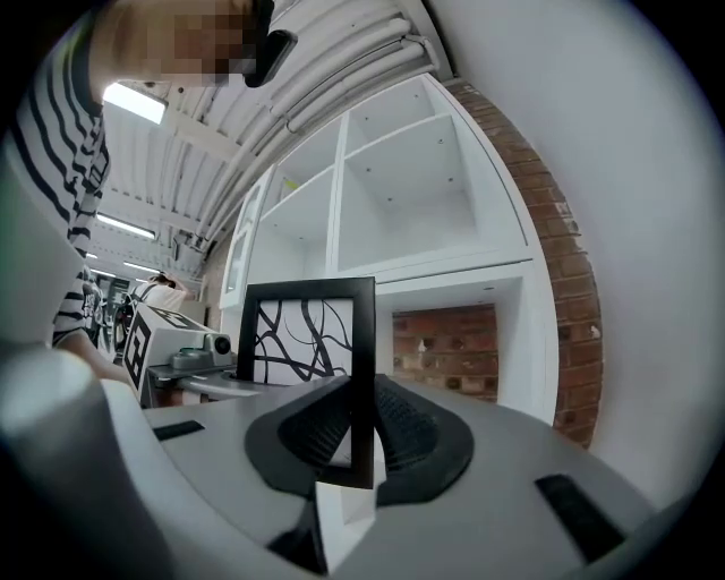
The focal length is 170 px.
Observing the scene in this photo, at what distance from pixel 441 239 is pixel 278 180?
0.722 metres

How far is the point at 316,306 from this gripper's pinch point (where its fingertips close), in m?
0.053

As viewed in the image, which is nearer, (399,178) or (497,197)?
(497,197)

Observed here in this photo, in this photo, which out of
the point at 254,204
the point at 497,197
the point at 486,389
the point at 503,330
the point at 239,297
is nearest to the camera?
the point at 497,197

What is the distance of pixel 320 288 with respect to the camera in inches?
5.02

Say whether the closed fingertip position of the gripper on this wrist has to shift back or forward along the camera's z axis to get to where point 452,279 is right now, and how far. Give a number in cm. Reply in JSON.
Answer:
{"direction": "forward", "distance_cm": 8.1}

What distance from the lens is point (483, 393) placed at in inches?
14.11

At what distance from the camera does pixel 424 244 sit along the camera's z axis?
460 millimetres

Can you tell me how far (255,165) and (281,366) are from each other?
176.2 centimetres

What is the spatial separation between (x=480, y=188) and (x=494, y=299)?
0.207 meters

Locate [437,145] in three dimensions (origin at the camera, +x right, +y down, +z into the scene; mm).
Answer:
(165, -322, 299)

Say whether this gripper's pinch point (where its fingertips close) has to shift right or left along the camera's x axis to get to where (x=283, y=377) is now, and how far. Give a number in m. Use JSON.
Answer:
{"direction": "left", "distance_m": 0.056}

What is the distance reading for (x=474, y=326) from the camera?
0.410 m

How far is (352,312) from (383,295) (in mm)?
122

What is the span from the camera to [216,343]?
0.128m

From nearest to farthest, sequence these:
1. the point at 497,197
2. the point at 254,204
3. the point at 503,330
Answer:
the point at 497,197
the point at 503,330
the point at 254,204

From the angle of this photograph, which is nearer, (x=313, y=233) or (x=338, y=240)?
(x=338, y=240)

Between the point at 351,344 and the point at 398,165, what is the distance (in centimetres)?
43.4

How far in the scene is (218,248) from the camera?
8.502ft

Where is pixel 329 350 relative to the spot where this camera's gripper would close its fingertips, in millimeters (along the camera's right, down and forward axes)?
(-18, -8, 13)

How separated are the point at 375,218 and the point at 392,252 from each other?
0.115 metres

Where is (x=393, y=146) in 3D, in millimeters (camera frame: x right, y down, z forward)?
(66, -319, 314)

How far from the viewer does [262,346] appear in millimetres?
125

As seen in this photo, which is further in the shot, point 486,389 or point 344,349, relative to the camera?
point 486,389

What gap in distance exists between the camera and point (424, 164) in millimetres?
356

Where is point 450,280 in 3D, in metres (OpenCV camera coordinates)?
(0.102, -0.011, 0.189)

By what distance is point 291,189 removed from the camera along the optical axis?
68.4 cm
